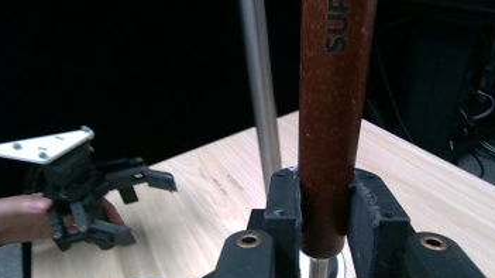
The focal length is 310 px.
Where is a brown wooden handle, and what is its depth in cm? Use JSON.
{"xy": [337, 20], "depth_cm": 7.0}
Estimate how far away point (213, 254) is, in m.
0.395
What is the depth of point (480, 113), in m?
1.370
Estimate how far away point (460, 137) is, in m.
1.410
